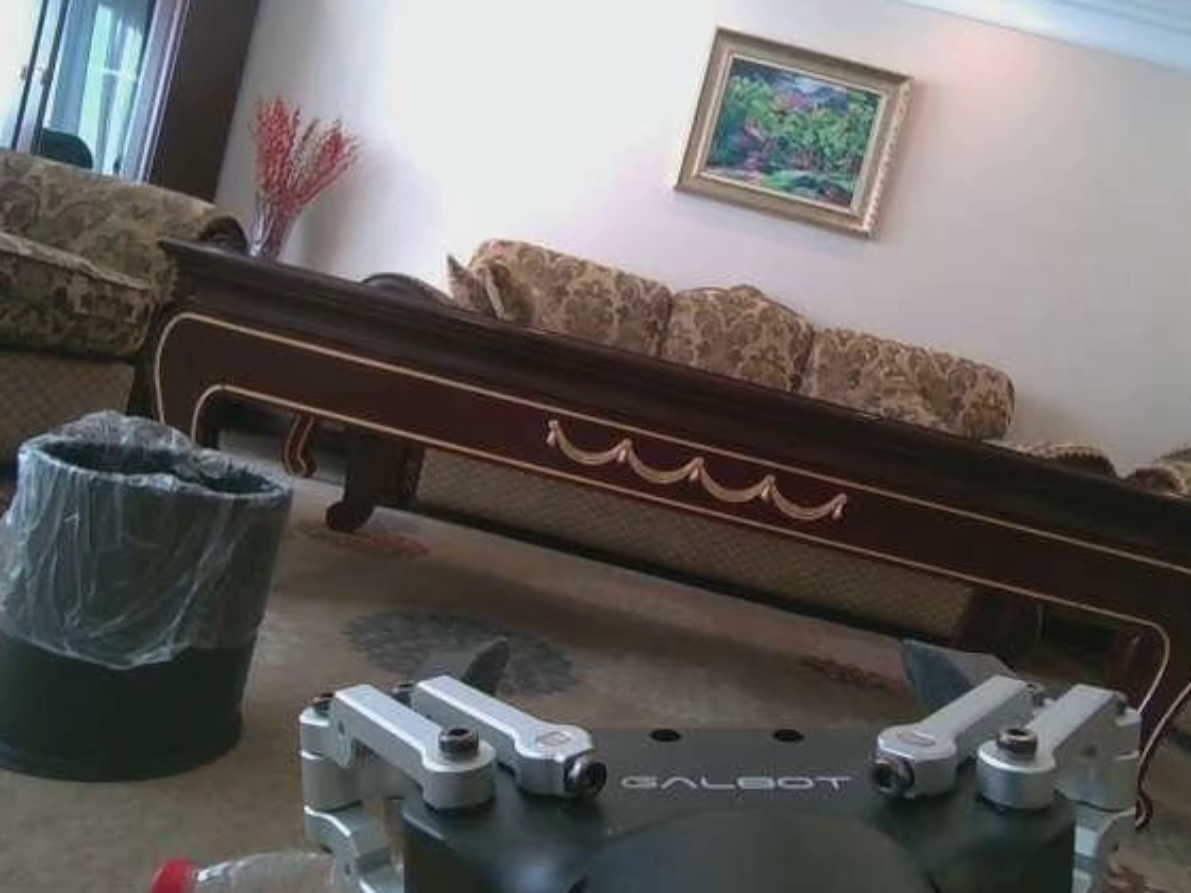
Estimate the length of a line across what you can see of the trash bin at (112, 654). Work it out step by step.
Physical size ≈ 34.7 cm
Edges: (85, 778), (163, 425)
Size in pixels = √((163 - 85)² + (778 - 425)²) = 362 px
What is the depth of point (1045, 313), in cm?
322.9
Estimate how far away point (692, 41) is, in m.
3.231
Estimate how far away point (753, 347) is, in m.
2.973
